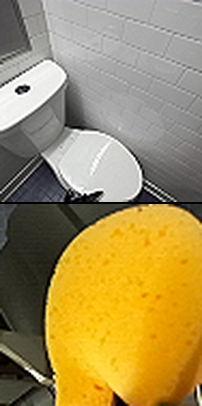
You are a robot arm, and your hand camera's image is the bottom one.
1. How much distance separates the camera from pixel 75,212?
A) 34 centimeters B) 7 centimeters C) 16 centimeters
A
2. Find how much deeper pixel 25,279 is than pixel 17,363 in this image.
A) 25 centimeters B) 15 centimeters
B
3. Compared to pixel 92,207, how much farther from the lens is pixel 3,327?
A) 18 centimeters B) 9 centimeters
A
